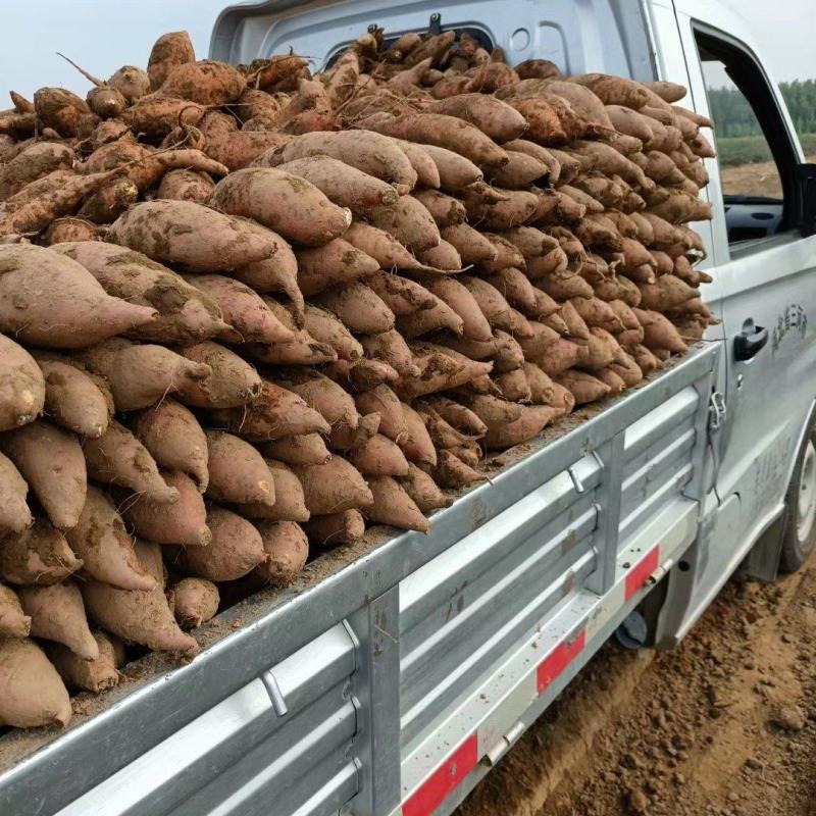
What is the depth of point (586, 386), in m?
1.964
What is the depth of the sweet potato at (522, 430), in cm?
172.0
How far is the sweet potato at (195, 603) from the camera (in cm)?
111.2
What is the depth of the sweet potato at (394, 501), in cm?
136.1
